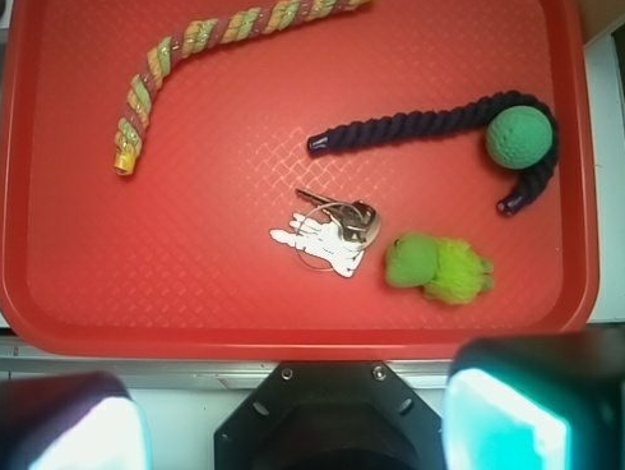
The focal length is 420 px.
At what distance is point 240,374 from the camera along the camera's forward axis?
0.899 feet

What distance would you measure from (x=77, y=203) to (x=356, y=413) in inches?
9.01

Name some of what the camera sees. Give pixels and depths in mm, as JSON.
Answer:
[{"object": "tray", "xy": [26, 196], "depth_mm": 277}, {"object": "teal ball", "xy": [518, 137], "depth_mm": 260}, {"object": "striped snake", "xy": [209, 33], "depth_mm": 277}, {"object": "green animal", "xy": [438, 268], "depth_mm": 258}, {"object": "keys", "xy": [330, 236], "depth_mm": 281}]

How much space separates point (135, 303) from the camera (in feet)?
0.905

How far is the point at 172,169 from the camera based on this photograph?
0.285m

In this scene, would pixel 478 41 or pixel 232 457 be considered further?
pixel 478 41

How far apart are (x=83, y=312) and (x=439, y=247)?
0.238 m

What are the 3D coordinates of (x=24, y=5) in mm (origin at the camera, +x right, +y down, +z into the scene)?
(-206, -166, 282)

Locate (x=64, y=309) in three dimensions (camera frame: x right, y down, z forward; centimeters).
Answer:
(-16.8, 5.0, 27.3)

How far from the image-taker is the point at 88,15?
0.965 feet

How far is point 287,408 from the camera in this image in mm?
259

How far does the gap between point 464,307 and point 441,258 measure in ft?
0.159

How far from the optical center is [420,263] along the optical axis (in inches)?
10.01

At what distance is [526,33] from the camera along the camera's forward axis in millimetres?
305

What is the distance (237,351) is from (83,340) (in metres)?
0.101

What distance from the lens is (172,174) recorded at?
0.284 metres
